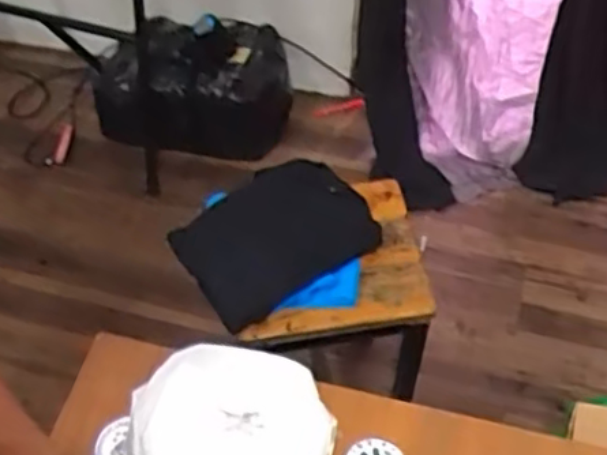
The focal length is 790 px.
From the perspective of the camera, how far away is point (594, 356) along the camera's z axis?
1.74 meters

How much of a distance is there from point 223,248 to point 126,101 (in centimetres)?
99.6

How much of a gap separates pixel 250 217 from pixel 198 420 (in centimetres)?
49.7

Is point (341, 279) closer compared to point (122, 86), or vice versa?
point (341, 279)

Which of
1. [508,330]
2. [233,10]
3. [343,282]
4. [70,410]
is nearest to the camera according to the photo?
[70,410]

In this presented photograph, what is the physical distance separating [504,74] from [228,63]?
0.69 m

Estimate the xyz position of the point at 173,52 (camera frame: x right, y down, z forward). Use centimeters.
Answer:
(-32.5, -43.9, 196.7)

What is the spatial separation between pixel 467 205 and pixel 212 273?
39.24 inches

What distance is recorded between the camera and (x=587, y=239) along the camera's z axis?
6.597ft

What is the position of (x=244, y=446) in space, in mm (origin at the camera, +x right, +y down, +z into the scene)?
(-58, 216, 769)

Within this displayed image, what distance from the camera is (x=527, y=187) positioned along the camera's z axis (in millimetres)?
2010

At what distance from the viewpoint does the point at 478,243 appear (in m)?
1.93

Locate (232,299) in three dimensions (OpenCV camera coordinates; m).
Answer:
(-0.107, 0.108, 1.175)

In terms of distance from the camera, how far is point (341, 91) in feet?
7.14

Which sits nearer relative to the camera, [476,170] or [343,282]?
[343,282]

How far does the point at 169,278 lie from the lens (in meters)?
1.83

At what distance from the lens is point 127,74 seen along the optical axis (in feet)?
6.54

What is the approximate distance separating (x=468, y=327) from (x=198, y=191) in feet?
2.64

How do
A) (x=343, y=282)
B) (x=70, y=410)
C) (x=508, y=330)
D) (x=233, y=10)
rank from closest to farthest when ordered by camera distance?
(x=70, y=410) → (x=343, y=282) → (x=508, y=330) → (x=233, y=10)

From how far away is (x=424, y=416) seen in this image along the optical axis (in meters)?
0.78

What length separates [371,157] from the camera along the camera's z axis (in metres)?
2.12

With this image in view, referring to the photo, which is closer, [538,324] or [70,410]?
[70,410]

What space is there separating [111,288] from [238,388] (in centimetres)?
111.9
